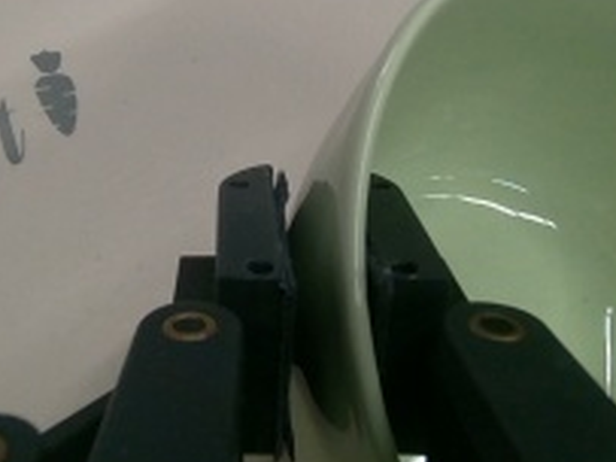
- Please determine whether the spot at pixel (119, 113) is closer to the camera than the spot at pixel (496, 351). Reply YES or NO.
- NO
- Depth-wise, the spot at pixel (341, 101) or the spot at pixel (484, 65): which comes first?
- The spot at pixel (484, 65)
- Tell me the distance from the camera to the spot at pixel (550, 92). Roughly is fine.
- About 13 cm
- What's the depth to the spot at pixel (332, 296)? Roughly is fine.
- About 8 cm
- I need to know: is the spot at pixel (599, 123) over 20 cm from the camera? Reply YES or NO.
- NO
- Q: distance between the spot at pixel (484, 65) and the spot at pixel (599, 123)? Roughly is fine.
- About 3 cm
